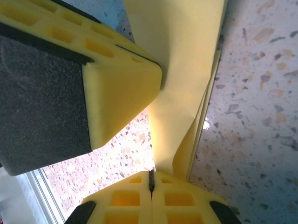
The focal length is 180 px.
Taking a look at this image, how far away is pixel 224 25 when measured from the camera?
0.064 meters

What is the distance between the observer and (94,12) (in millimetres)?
107

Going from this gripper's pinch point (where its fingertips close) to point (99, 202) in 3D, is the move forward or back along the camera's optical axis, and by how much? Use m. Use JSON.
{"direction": "back", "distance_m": 0.031}

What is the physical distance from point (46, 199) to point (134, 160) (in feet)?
0.665

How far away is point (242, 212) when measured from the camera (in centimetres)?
7.4

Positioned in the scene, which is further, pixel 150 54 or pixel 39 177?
pixel 39 177

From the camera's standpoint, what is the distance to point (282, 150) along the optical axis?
2.39 inches

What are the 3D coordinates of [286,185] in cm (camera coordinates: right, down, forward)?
(4.7, 2.5, 6.2)

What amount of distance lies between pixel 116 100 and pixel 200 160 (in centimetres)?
4.7

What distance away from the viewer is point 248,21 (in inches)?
2.35

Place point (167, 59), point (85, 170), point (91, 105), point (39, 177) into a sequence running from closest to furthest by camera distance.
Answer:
1. point (91, 105)
2. point (167, 59)
3. point (85, 170)
4. point (39, 177)

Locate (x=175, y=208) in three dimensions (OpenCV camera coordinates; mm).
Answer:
(8, 31, 59)

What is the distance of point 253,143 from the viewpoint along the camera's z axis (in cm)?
6.6

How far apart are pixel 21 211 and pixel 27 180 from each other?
0.133 meters

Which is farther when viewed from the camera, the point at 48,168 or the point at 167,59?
the point at 48,168

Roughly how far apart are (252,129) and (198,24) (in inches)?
1.71

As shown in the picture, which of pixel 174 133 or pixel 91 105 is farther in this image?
pixel 174 133

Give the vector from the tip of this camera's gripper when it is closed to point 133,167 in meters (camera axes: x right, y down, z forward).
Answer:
(-0.011, -0.002, 0.019)

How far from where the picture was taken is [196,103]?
0.075 metres

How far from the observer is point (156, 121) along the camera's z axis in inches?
3.51

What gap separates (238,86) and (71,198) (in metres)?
0.191

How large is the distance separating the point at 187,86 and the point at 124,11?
5.3cm

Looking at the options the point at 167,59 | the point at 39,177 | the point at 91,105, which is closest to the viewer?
the point at 91,105

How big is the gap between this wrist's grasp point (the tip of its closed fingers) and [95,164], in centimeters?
6.4

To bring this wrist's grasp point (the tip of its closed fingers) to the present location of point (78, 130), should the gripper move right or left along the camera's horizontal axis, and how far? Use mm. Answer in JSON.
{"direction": "left", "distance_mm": 25}

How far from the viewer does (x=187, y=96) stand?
77 millimetres

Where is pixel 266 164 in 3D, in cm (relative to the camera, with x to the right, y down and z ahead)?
(4.2, 1.8, 6.5)
